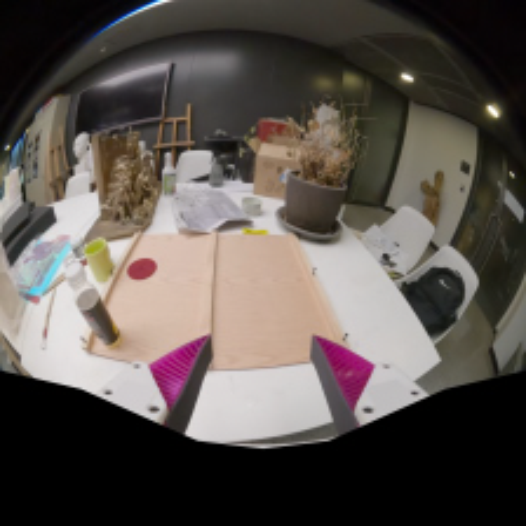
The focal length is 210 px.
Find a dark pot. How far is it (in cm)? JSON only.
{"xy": [313, 207], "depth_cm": 66.7}
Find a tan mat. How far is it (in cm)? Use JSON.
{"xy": [235, 294], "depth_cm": 47.7}
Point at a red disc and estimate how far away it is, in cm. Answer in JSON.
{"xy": [142, 268], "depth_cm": 49.3}
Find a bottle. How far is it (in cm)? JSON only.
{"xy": [95, 313], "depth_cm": 24.2}
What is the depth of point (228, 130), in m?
2.143
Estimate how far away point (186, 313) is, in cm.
41.3
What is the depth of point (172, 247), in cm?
59.1
